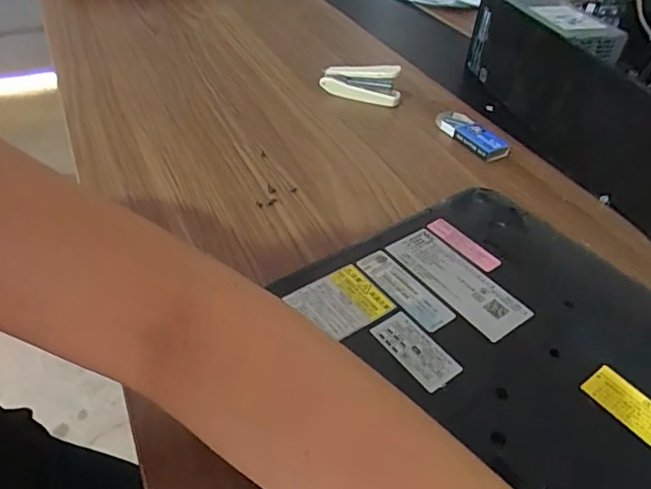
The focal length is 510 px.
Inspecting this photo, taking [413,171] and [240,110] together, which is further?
[240,110]

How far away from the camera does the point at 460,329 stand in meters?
0.30

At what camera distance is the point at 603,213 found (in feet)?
1.48

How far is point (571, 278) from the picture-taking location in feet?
1.09

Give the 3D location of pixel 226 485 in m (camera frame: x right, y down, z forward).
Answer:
(-0.052, 0.127, 0.267)

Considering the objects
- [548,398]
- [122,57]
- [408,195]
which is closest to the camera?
[548,398]

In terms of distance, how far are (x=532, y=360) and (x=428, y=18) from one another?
2.604 feet

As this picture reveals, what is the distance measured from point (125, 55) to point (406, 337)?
558 millimetres

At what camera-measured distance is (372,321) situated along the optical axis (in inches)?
11.78

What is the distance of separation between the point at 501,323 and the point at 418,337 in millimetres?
53

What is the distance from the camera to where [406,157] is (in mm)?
513

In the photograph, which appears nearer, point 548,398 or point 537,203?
point 548,398

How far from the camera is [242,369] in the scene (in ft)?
0.65

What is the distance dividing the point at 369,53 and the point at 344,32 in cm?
5.5

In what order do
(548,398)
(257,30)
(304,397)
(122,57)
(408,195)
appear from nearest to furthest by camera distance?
1. (304,397)
2. (548,398)
3. (408,195)
4. (122,57)
5. (257,30)

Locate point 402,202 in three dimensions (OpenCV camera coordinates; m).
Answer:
(0.069, -0.037, 0.453)

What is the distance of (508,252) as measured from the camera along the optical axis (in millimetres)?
358

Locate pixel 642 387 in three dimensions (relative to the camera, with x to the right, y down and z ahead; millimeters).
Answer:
(172, 77, 275)

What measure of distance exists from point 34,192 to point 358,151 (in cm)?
35.9

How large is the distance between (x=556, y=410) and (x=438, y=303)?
87mm

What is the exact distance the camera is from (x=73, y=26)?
28.25 inches

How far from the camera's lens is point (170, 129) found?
0.52 meters

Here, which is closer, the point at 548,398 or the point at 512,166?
the point at 548,398
